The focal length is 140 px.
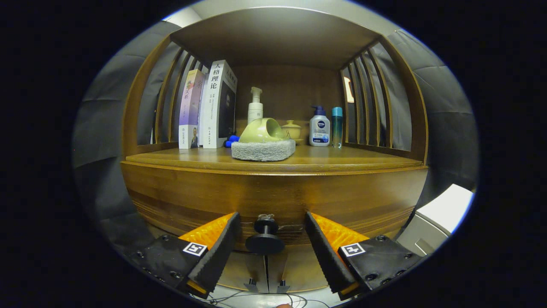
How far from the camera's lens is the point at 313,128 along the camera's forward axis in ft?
1.265

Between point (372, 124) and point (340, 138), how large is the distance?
0.385 ft

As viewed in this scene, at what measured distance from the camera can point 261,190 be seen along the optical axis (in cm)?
13.7

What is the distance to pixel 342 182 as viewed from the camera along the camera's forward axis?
13.8 cm

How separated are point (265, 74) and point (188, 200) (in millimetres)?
518

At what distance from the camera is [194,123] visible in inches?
11.31

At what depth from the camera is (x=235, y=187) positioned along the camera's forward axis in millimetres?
137

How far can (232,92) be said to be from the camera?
0.368m

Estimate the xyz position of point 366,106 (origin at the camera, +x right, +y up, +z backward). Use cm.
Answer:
(25.2, 17.3, -30.8)

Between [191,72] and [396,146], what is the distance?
529 millimetres

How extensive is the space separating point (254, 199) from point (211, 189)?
4.9 centimetres

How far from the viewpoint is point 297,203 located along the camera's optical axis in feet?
0.461

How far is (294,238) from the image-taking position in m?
0.148

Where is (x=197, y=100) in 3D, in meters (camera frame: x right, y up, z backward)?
(-0.199, 0.169, -0.277)

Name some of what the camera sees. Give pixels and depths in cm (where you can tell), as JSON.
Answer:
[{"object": "countertop", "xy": [342, 160]}, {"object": "white pump bottle", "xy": [255, 107], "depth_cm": 35.8}, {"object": "teal bottle", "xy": [337, 126], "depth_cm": 38.9}, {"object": "white box", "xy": [440, 214]}, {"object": "white-and-blue bottle", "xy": [319, 128], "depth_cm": 38.0}, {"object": "round black drawer knob", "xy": [266, 239], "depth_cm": 10.4}]

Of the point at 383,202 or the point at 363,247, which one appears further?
the point at 383,202

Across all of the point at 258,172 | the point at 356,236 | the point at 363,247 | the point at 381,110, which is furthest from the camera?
the point at 381,110

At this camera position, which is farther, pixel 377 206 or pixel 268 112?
pixel 268 112
